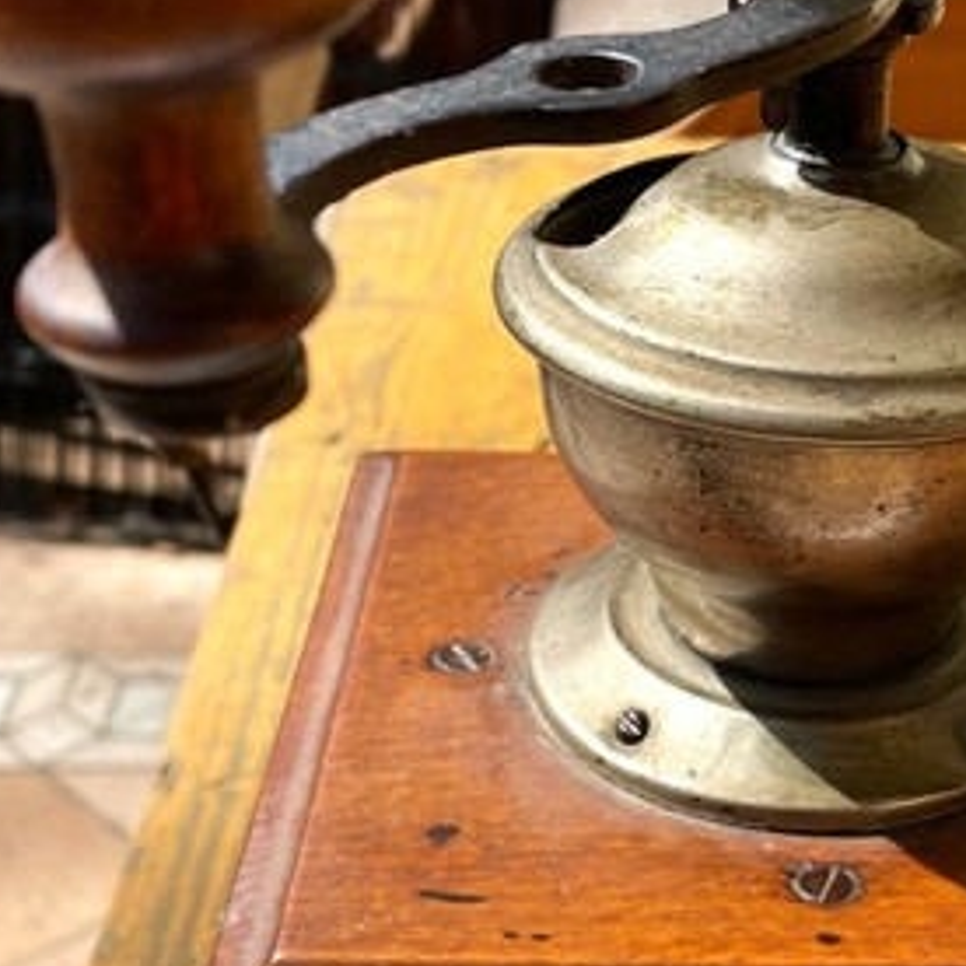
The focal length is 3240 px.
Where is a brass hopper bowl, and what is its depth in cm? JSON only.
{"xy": [820, 470], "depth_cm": 38.5}
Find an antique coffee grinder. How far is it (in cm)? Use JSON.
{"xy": [694, 705], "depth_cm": 42.1}
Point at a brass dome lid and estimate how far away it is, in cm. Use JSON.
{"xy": [834, 292], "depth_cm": 38.4}
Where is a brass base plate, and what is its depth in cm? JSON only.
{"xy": [803, 729], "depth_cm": 41.8}
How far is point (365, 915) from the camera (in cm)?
39.9
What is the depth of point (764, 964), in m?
0.39
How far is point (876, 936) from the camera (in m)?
0.40
